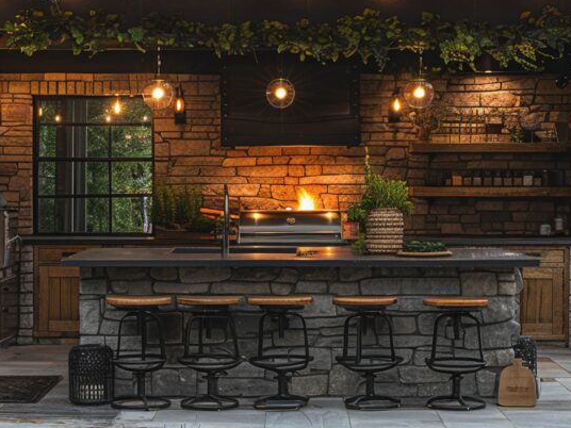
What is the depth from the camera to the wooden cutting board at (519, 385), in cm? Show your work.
Opposite edges: (517, 357), (517, 407)
True size across the line of sight ~ 36.0 cm
Size in pixels = 407 - 357 = 50 px
Focal length ~ 1000 px
Distance = focal length * true size / size in pixels = 1000 * 36.0 / 50 = 720.0 cm
